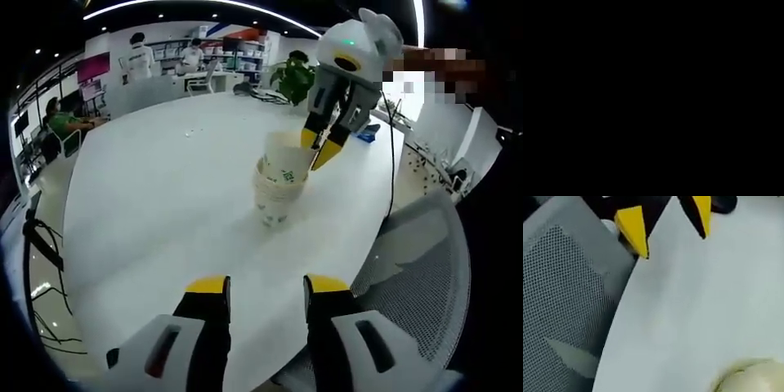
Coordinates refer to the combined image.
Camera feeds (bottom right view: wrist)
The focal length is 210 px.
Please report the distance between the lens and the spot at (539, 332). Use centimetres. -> ~25.4 cm
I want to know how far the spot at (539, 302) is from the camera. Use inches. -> ~9.8 in
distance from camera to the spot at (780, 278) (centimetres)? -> ~27.3 cm
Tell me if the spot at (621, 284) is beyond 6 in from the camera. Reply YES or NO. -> YES
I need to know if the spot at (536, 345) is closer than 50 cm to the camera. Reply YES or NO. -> YES
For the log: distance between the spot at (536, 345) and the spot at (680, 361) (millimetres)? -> ~202 mm
